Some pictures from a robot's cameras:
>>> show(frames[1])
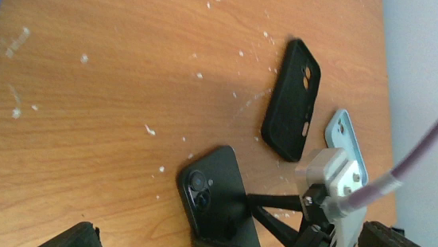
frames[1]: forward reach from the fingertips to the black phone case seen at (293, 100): 295 millimeters.
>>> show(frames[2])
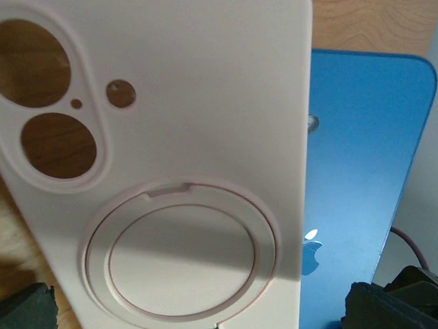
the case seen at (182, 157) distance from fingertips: 47 millimeters.
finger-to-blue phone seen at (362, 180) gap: 70 millimeters.
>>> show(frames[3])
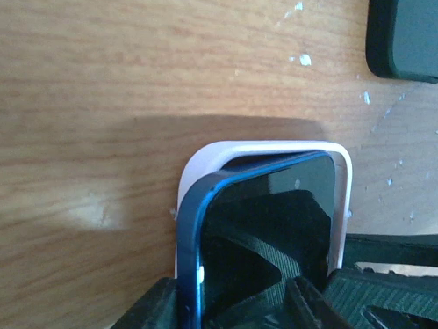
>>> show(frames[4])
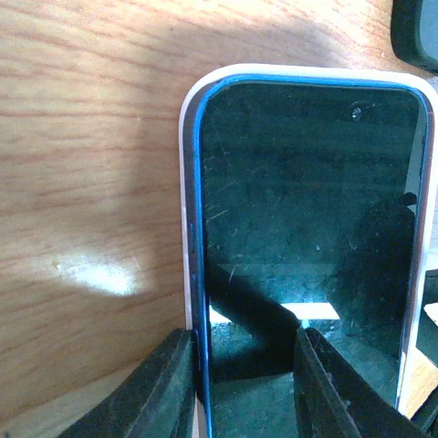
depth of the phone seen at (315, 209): 92 millimeters.
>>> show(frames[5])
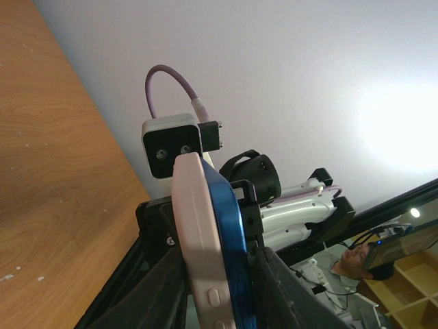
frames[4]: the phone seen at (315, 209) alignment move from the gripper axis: Right: 18 millimeters, up: 35 millimeters.
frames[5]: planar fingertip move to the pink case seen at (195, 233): Left: 8 millimeters, up: 19 millimeters.
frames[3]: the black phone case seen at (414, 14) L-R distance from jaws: Right: 80 millimeters.
